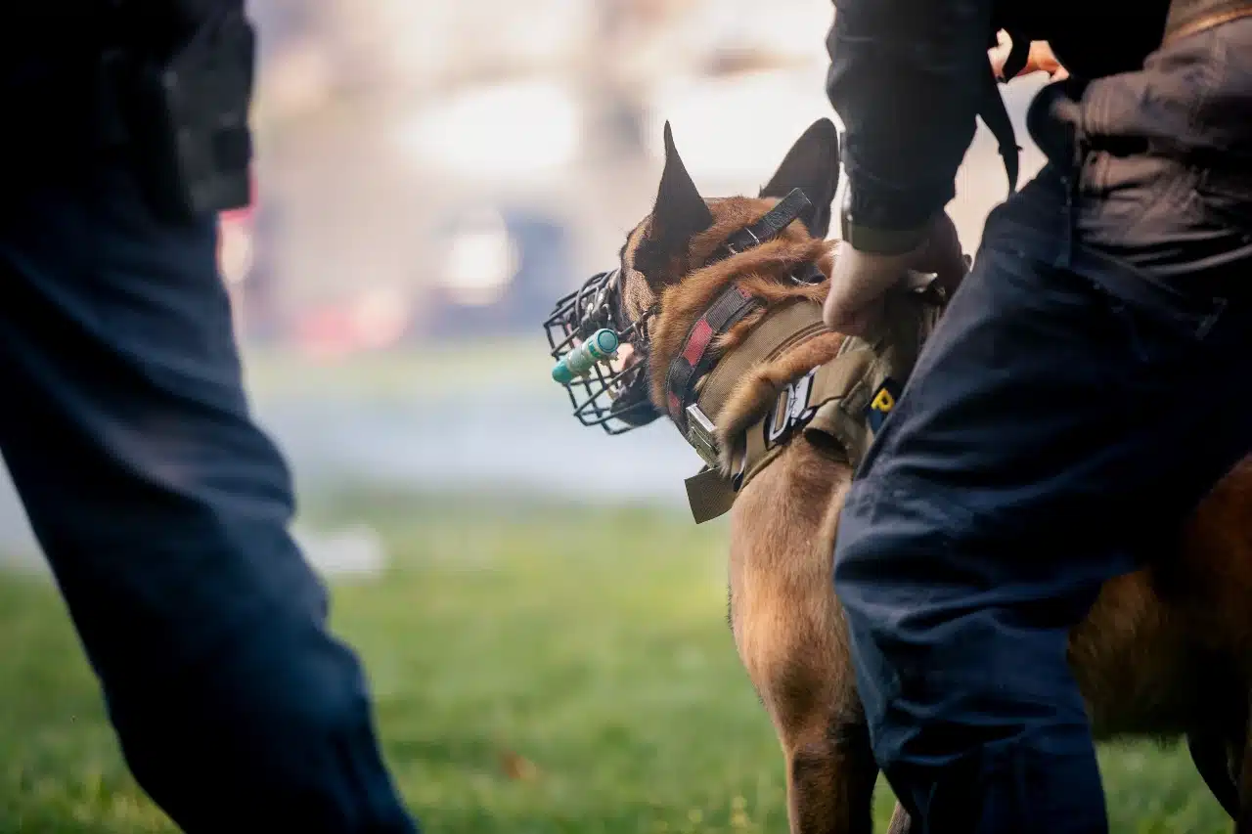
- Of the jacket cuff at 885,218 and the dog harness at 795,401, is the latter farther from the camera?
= Yes
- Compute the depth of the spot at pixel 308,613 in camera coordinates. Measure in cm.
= 134.9
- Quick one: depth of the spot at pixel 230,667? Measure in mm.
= 1319
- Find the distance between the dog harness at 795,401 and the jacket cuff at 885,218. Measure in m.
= 0.309
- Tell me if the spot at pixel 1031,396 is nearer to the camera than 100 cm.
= No
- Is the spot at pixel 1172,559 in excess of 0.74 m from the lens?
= Yes
